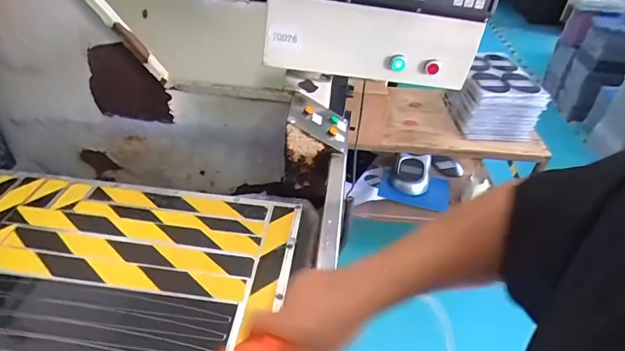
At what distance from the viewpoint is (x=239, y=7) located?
53.69 inches

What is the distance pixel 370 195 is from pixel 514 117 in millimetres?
650

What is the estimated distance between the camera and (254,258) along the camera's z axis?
0.635 meters

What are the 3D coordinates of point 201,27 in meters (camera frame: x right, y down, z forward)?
(-0.415, -0.550, 1.457)

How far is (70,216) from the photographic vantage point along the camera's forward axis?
67.6 centimetres

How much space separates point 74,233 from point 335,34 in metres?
0.631

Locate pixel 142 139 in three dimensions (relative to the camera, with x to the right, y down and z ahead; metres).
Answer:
(-0.416, -0.089, 0.957)

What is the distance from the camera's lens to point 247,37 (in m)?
1.468

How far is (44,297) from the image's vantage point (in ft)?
1.822

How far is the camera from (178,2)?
1.395 meters

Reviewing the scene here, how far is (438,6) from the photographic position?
72.2 centimetres

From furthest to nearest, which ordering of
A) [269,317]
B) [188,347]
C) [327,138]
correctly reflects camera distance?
[327,138] > [188,347] > [269,317]

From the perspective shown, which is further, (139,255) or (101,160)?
(101,160)

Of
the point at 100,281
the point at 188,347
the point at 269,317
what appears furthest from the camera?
the point at 100,281

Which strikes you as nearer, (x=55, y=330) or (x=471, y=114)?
(x=55, y=330)

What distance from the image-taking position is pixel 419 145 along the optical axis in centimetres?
142.3

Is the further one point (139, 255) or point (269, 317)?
point (139, 255)

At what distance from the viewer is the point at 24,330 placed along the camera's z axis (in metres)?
0.516

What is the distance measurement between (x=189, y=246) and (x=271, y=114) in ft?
1.145

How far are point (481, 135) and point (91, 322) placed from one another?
1.375m

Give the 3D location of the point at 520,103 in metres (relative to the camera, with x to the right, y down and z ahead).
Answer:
(0.731, -0.254, 1.377)

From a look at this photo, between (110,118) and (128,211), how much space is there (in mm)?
344

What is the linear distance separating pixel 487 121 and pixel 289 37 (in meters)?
0.992
